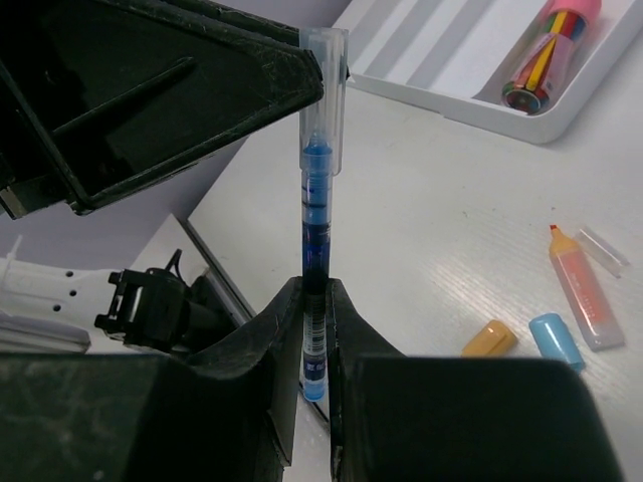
* **the point at column 150, row 48 camera range:** 4 in
* **less depth (the point at column 75, row 259 vs the point at column 459, row 234):** the point at column 459, row 234
* **line length the point at column 150, row 48 to the point at column 577, row 300:** 12 in
* **camera depth of the point at column 272, row 154:** 25 in
